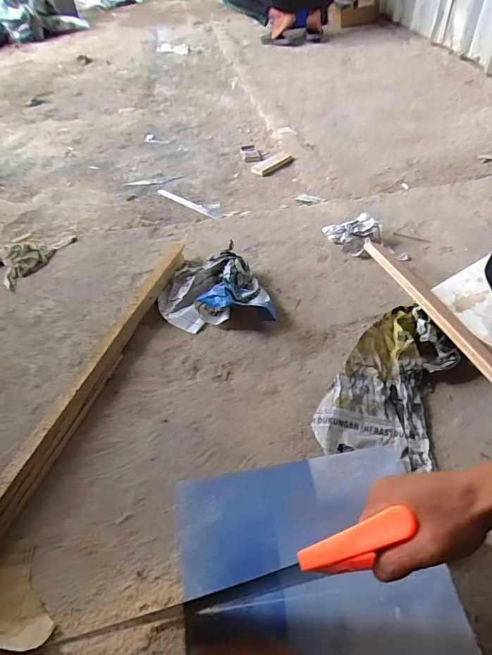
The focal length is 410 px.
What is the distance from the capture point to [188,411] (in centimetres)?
69.3

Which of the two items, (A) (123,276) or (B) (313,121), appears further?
(B) (313,121)

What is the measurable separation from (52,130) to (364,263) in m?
1.41

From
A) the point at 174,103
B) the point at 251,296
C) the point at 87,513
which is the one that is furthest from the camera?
the point at 174,103

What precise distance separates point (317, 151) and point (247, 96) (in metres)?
0.55

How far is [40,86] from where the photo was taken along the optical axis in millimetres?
1961

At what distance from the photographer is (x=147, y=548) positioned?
0.55 metres

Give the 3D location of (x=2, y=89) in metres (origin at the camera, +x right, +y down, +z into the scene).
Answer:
(-1.173, -1.149, 1.966)

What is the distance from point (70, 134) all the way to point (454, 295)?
151.3 centimetres

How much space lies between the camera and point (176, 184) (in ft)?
4.25

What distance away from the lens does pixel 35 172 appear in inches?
55.33

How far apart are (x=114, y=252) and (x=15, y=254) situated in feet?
0.74

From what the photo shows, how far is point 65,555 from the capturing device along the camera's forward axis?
1.814ft

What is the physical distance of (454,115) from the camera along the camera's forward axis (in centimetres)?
160.3

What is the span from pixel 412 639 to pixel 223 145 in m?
1.48

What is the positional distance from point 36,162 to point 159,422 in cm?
123.6

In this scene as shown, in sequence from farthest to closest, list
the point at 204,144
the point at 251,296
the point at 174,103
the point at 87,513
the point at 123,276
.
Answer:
the point at 174,103 > the point at 204,144 > the point at 123,276 > the point at 251,296 > the point at 87,513

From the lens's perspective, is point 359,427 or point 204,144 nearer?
point 359,427

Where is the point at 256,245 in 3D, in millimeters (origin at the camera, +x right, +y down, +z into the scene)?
(27, -200, 995)

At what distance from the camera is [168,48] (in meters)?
2.21

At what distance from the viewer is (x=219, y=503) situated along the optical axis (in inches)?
18.94

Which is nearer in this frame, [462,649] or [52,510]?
[462,649]

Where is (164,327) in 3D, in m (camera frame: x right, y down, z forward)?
(-0.166, 0.001, 0.833)
